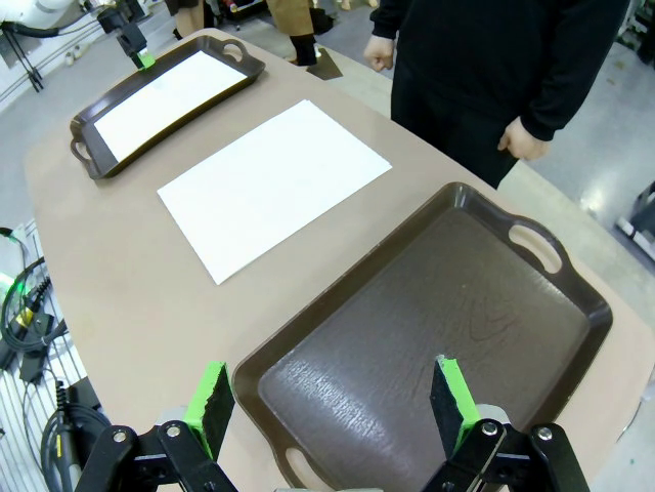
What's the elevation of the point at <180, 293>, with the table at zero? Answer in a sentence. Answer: It's 0.000 m up.
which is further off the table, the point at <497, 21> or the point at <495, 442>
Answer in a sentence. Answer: The point at <495, 442> is higher.
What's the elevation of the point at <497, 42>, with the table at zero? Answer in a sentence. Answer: Its height is 0.108 m.
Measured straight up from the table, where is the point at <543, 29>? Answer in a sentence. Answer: It's 0.160 m up.
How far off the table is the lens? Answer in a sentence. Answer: It's 0.405 m up.
